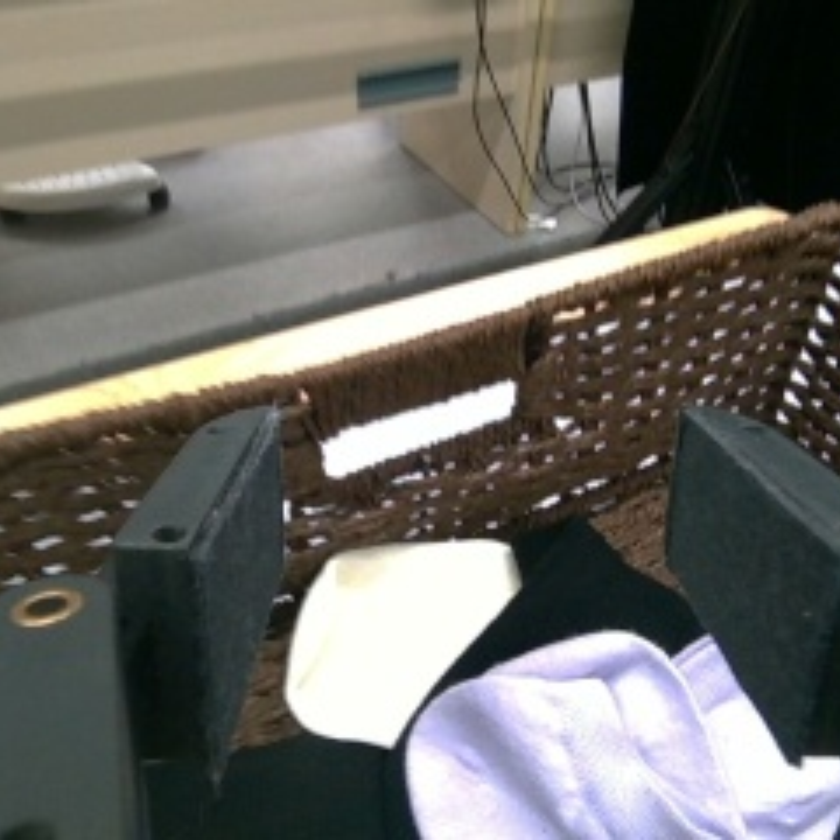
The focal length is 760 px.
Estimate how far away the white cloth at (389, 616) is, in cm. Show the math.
Actual size ≈ 8.3 cm
Edge pixels: (305, 722), (448, 544)
Apparent size = √((448 - 305)² + (722 - 544)²) = 228 px
Distance from the camera = focal length × actual size / apparent size = 760 × 8.3 / 228 = 27.7 cm
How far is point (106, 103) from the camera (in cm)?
125.6
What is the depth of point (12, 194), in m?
1.720
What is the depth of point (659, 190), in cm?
145.4
